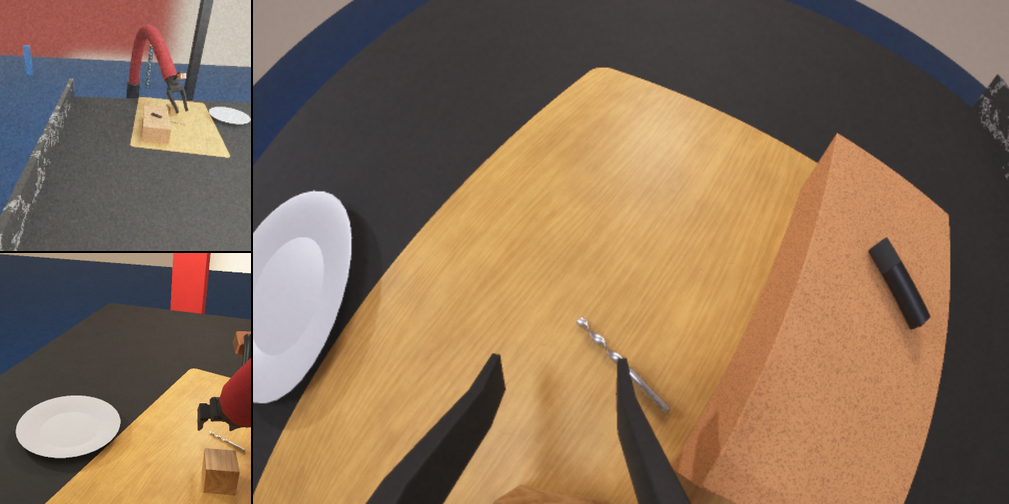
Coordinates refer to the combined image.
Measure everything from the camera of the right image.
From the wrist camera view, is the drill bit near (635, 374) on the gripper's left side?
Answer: No
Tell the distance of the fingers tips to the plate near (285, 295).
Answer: Approximately 27.6 cm.
